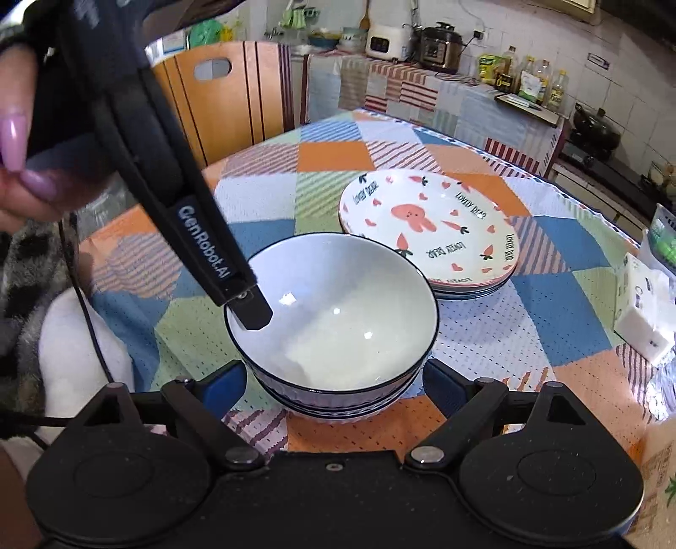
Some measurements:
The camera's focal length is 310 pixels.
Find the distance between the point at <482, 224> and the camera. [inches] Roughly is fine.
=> 13
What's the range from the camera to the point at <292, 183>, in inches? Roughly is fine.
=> 17
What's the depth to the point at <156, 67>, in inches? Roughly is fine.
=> 18
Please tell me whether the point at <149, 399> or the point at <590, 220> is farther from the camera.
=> point at <590, 220>
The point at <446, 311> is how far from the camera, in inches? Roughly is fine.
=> 12
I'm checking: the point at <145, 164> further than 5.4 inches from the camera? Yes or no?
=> No
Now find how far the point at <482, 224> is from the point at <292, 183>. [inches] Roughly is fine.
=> 11
